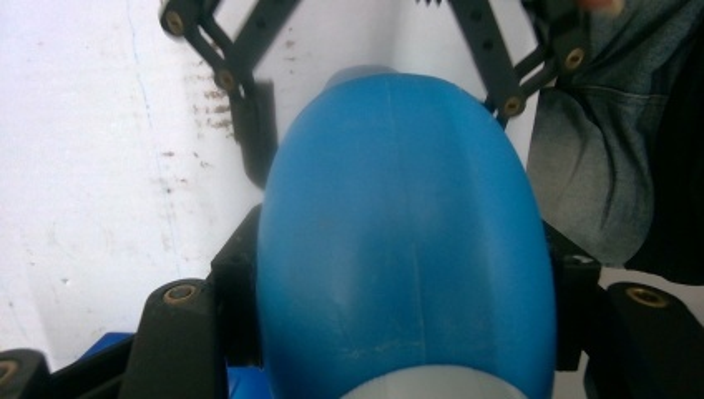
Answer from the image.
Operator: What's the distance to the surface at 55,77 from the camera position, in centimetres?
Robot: The depth is 27.6 centimetres.
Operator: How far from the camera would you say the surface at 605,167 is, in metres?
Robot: It's about 0.372 metres away.
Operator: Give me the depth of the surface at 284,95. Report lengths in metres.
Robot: Roughly 0.273 metres.
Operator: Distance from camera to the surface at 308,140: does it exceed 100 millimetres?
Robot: No.
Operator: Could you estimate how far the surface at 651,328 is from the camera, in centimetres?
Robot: Close to 6.2 centimetres.
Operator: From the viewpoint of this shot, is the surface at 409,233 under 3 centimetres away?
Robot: No.
